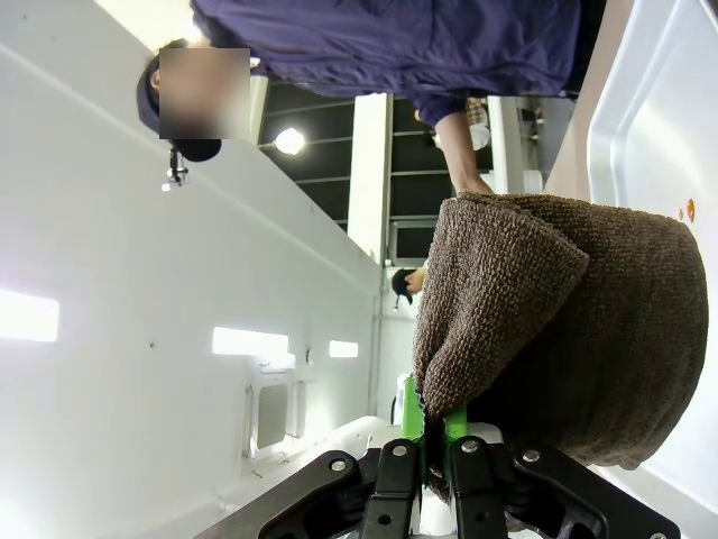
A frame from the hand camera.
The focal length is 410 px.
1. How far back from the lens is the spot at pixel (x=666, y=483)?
200 mm.
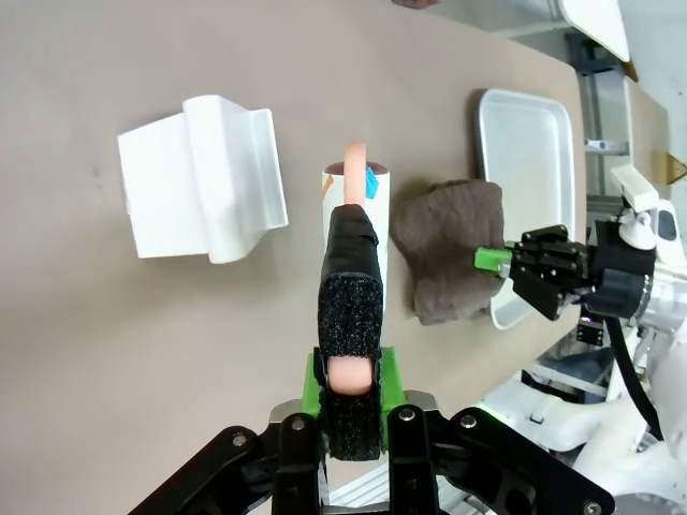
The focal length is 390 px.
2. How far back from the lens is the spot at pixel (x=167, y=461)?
334 mm.
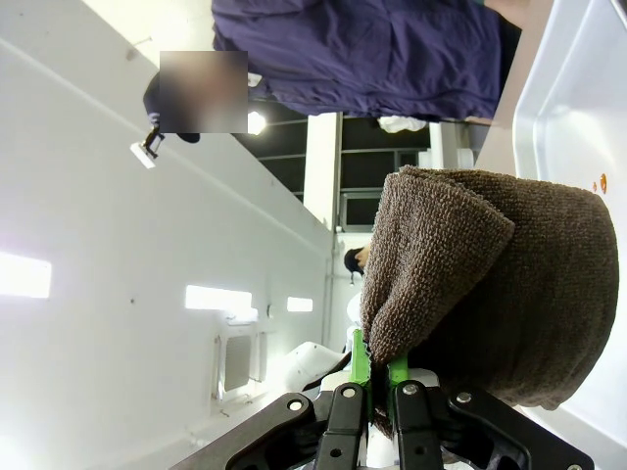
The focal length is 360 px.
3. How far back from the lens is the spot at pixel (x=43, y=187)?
1422 mm.
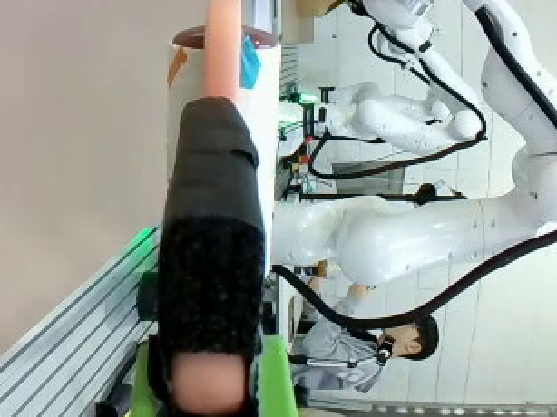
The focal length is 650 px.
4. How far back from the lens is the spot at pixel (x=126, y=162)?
539 mm.
